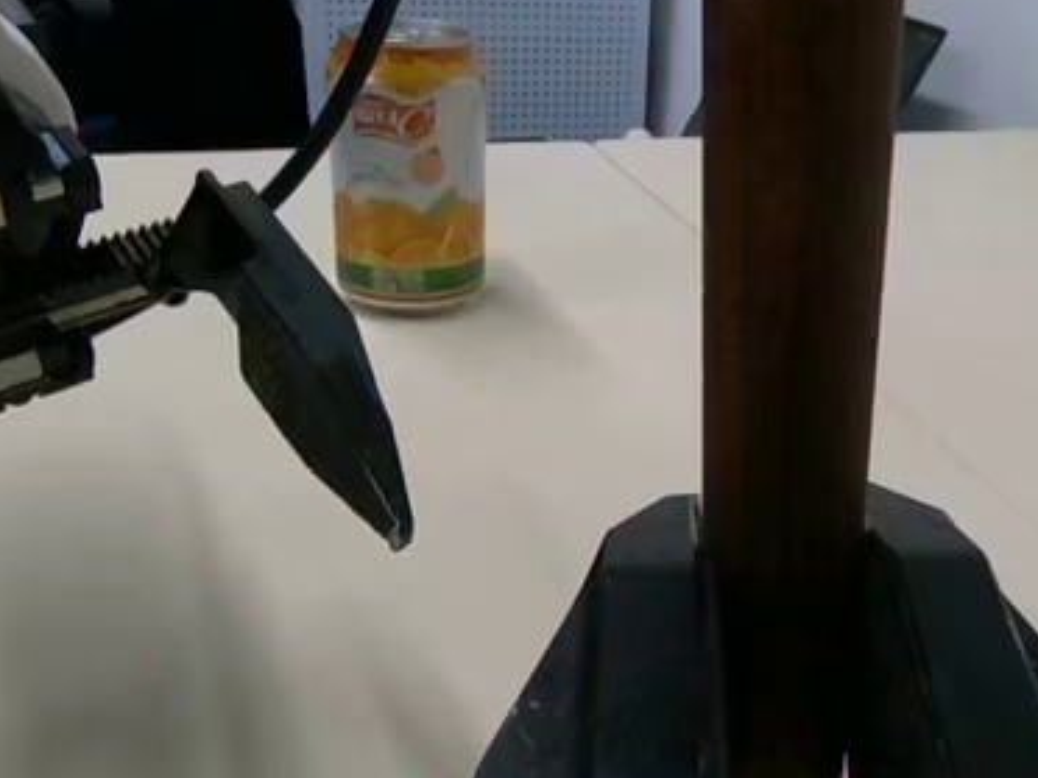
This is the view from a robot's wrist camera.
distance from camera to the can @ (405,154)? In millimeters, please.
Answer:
422 millimeters
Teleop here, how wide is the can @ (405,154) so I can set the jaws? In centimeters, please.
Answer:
5.8 centimeters
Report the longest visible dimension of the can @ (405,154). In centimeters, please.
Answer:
10.9 centimeters
